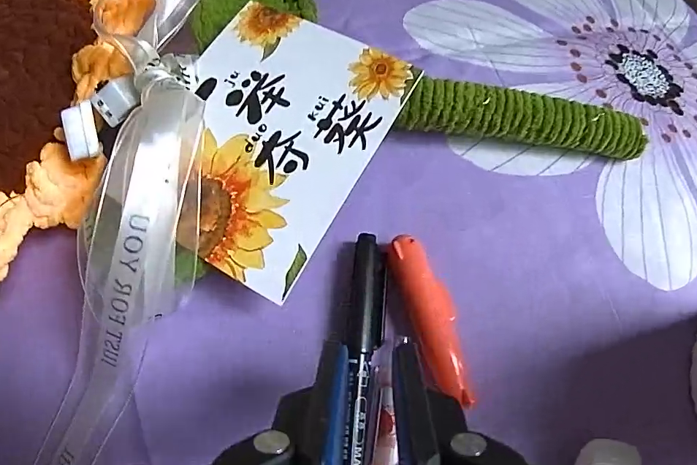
1. Viewing this photo upside down, on which side of the orange pen at (427,298) does the sunflower card at (300,104) appear: right or left?
[1] left
[2] right
2
2. Taking image rows numbered from the top, is the row of the orange pen at (427,298) minus the row of the sunflower card at (300,104) negative or positive?
[1] negative
[2] positive
2
3. Looking from the camera, where would a wedge on the orange pen at (427,298) stop it from drifting sideways into the sunflower card at (300,104), right or left?
[1] left
[2] right
1
